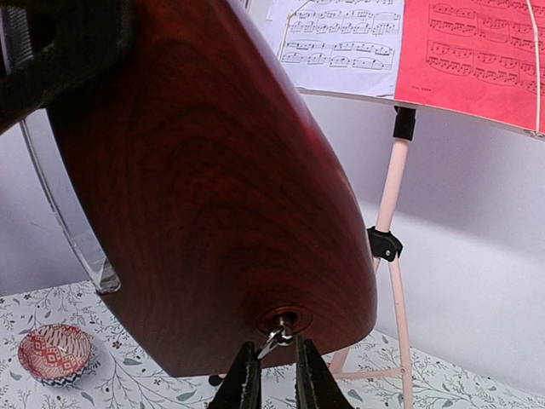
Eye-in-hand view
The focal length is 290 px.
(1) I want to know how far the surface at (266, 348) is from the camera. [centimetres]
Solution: 8.5
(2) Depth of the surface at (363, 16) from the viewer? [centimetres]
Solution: 28.2
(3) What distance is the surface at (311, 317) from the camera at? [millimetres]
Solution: 95
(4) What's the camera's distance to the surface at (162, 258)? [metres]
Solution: 0.075
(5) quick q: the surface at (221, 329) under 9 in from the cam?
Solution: Yes
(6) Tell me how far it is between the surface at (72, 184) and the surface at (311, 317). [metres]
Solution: 0.084
